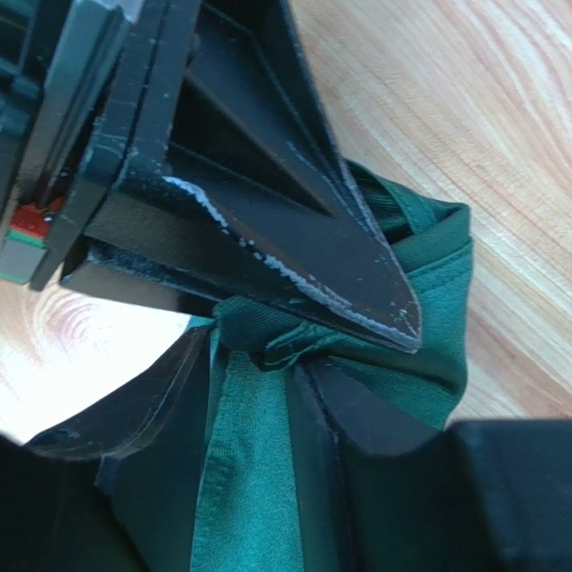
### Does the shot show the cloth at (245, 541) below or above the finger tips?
below

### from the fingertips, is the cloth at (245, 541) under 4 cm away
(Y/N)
N

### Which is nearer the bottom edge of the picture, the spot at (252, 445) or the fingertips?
the spot at (252, 445)

